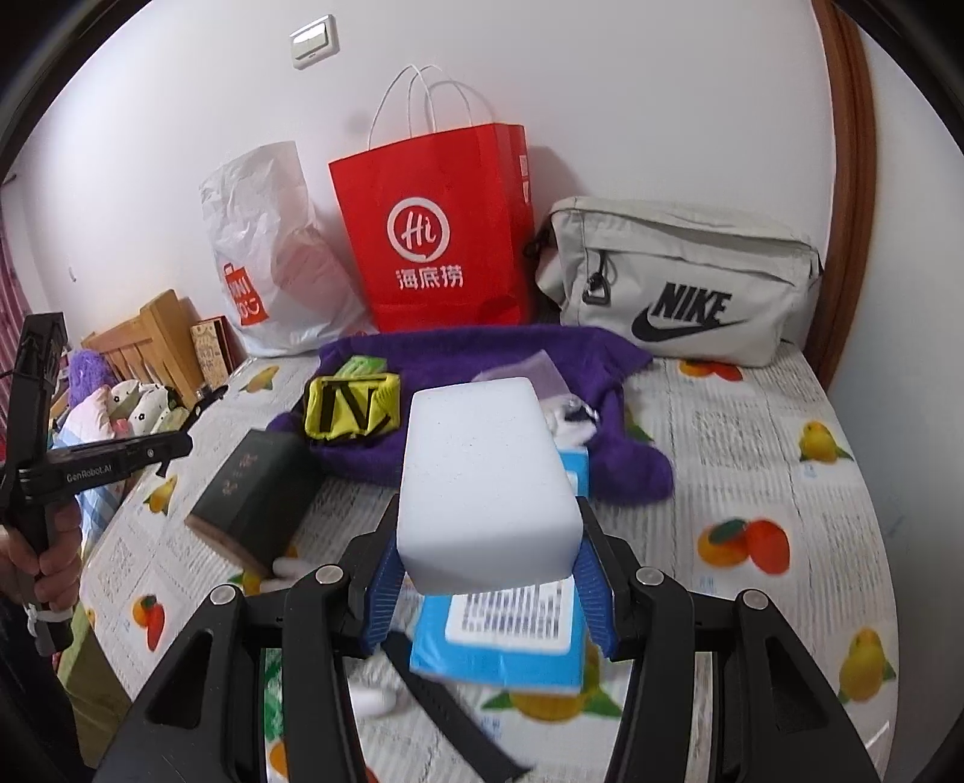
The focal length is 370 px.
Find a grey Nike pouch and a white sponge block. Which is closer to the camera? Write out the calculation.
Grey Nike pouch: at (687, 281), depth ~ 34.6 cm
White sponge block: at (490, 515), depth ~ 9.5 cm
Depths: 9.5 < 34.6
Closer: white sponge block
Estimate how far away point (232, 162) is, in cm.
31.4
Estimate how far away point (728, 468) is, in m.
0.28
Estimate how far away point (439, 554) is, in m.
0.09
